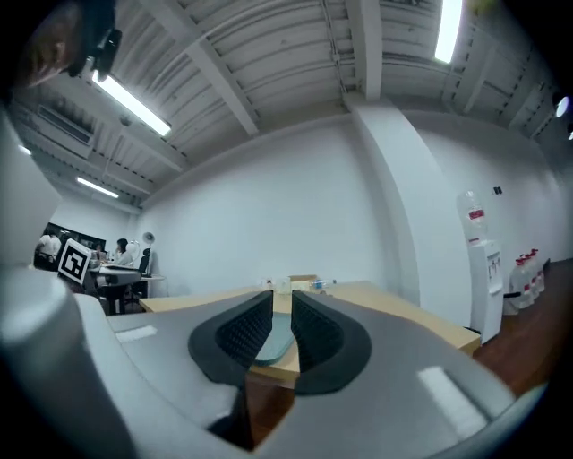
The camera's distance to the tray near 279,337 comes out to 0.27 metres.
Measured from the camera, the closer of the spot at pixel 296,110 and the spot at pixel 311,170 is the spot at pixel 311,170.
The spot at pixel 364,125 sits 1.04 metres from the camera.
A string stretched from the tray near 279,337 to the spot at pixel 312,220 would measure 1.02 metres.
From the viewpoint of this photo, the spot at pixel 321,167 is 1.31 metres away.
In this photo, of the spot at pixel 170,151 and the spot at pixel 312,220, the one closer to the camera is the spot at pixel 312,220.
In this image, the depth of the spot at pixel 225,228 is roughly 1.57 metres.
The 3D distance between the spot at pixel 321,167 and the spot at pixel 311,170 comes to 0.12 metres.
